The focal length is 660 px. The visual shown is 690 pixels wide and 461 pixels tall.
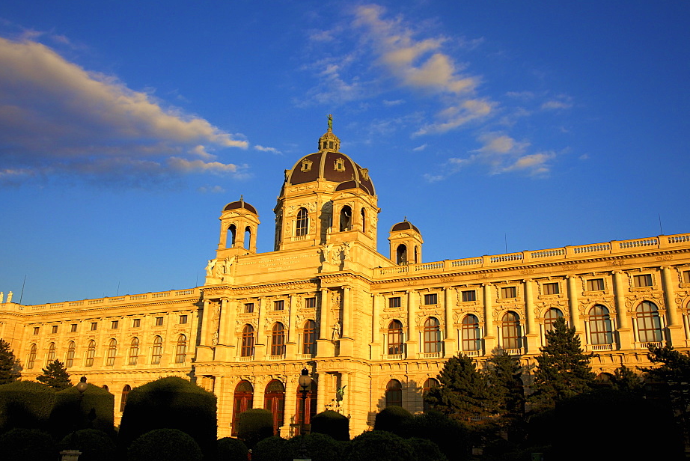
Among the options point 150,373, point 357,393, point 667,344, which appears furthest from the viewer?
point 150,373

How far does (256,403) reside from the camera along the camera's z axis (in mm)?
54335

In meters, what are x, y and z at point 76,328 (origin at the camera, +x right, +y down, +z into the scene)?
(-28.94, 10.54, 70.21)

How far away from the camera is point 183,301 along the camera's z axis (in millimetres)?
63995

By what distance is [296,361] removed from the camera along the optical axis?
53827mm

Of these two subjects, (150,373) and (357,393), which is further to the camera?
(150,373)

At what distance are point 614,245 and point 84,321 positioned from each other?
52823 millimetres

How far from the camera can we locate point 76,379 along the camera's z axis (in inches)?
2613

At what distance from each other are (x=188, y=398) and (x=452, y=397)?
1919cm

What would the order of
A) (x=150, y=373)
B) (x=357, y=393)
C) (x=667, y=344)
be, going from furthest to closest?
1. (x=150, y=373)
2. (x=357, y=393)
3. (x=667, y=344)

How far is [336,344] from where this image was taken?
170 feet

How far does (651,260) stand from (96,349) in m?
53.2

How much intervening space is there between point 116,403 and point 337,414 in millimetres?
33594

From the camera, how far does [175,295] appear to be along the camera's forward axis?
64.9 m

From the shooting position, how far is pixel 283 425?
52502 millimetres

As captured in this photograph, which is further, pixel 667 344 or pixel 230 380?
pixel 230 380

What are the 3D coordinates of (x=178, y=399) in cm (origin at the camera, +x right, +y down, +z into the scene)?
(-718, 728, 2815)

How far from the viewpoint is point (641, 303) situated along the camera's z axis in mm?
45458

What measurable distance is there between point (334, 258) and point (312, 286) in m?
3.16

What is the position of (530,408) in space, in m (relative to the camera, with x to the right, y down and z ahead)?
(12.87, 12.41, 45.81)

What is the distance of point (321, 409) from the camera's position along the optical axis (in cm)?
4962

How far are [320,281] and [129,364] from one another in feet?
80.8

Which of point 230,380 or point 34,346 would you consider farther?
point 34,346
